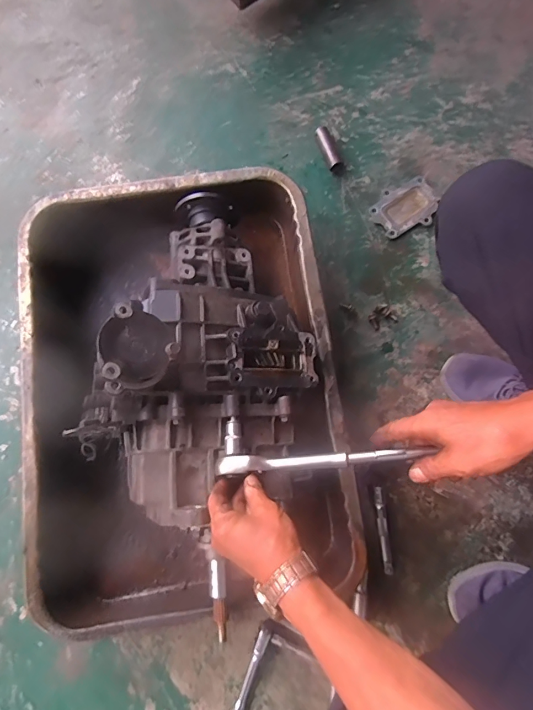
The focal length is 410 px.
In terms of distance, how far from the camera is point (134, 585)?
616 millimetres

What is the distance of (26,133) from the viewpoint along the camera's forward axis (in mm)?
769

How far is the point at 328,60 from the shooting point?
31.15 inches

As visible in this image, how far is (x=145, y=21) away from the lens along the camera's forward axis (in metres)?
0.80

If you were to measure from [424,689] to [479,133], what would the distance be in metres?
0.86

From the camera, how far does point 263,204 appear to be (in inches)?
26.84

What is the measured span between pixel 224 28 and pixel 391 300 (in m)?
0.62

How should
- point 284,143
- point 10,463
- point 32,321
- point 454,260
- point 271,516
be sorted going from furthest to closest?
point 284,143 → point 10,463 → point 32,321 → point 454,260 → point 271,516

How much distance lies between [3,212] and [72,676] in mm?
758

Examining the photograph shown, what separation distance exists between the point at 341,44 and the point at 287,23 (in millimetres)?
122

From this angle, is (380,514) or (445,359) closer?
(380,514)

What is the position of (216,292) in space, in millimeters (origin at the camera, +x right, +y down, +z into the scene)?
(-67, -82, 547)

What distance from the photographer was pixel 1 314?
0.70 m

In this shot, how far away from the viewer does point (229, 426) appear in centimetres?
48.5

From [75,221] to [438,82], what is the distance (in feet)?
2.36

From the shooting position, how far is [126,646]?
1.967 ft

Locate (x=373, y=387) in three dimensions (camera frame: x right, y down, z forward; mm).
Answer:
(176, 54, 681)

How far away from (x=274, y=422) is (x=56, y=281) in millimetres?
400

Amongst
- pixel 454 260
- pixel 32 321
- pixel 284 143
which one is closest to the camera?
pixel 454 260

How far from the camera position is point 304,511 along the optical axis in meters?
0.64

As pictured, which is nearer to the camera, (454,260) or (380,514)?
(454,260)

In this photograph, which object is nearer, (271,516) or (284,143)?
(271,516)

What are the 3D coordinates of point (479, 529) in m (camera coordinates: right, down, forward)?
(0.327, 0.268, 0.633)
